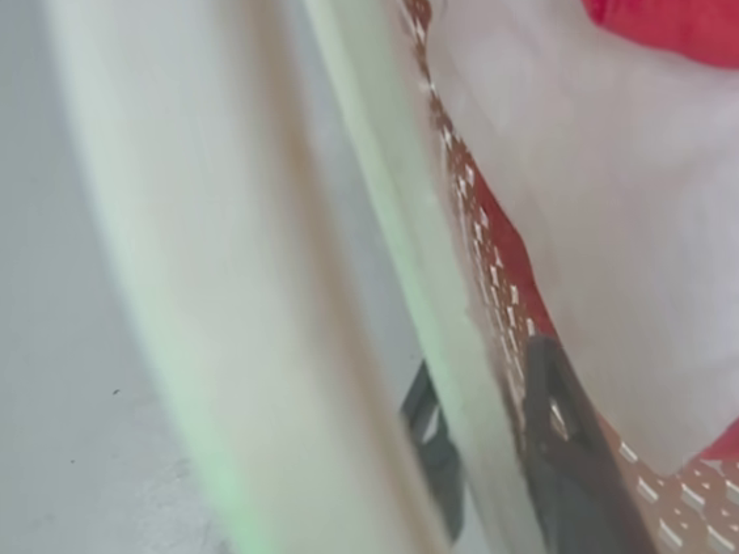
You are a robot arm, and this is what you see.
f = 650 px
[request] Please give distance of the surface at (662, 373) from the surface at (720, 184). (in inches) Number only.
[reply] 1.8
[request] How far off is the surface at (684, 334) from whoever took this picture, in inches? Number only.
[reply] 5.4
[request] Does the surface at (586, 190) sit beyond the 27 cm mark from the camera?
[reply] no
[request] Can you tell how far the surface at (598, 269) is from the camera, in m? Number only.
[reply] 0.145
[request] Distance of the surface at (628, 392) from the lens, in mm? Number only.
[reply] 147
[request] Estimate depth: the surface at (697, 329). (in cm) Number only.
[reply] 13.5
